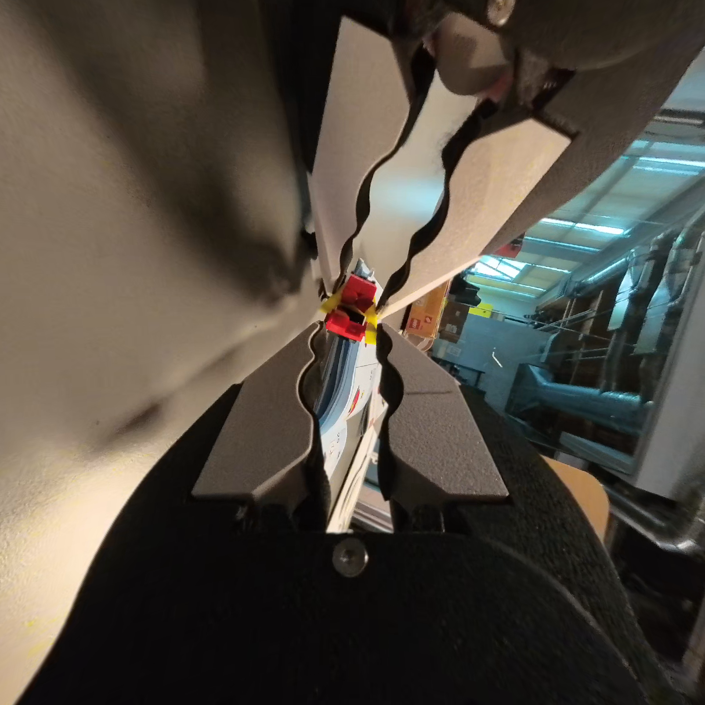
depth reading for pixel 315,69 = 8.3 cm
depth reading for the orange box @ 427,316 = 45.3 cm
depth reading for the assembly @ 353,305 = 15.4 cm
depth reading for pixel 561,555 = 5.4 cm
